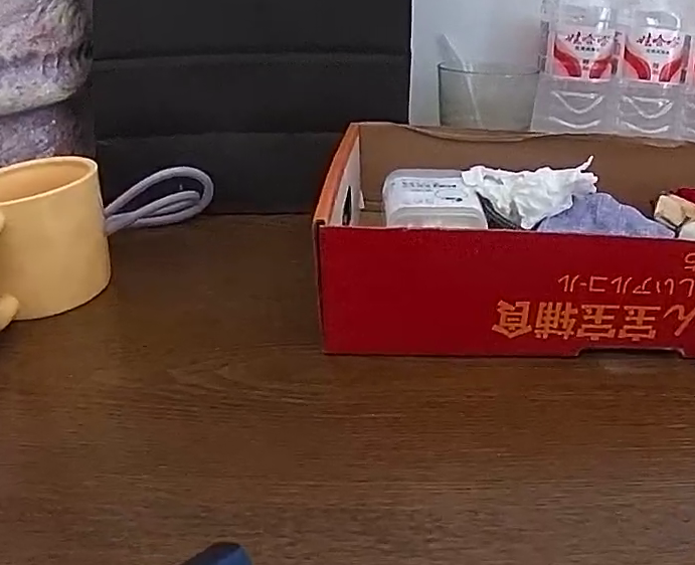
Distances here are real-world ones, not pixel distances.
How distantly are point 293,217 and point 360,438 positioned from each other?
0.952ft

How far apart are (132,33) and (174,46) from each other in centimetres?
3.8

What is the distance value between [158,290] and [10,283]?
0.097 metres

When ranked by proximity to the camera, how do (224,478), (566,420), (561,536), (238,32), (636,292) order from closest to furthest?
(561,536)
(224,478)
(566,420)
(636,292)
(238,32)

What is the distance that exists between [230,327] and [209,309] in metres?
0.029

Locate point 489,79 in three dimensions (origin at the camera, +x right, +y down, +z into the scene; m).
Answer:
(0.112, -0.170, 0.602)

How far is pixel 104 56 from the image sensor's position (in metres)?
0.568

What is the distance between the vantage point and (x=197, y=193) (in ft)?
1.890

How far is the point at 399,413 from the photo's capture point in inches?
13.40

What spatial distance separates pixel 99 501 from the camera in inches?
11.44

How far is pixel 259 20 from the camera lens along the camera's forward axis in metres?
0.551

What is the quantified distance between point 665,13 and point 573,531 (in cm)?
49.2

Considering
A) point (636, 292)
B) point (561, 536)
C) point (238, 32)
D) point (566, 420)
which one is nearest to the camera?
point (561, 536)

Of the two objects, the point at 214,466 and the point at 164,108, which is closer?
the point at 214,466

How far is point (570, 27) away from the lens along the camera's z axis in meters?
0.585

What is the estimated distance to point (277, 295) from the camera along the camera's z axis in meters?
0.460

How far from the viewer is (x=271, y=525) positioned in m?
0.276

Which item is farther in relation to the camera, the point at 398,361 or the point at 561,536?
the point at 398,361

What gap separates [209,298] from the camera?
45.8 centimetres

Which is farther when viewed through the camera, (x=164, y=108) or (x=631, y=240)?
(x=164, y=108)

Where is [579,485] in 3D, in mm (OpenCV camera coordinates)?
(93, 82, 287)

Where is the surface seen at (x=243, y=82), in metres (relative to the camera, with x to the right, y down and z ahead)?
(-0.084, -0.155, 0.570)

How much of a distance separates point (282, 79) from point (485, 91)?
16.8 cm
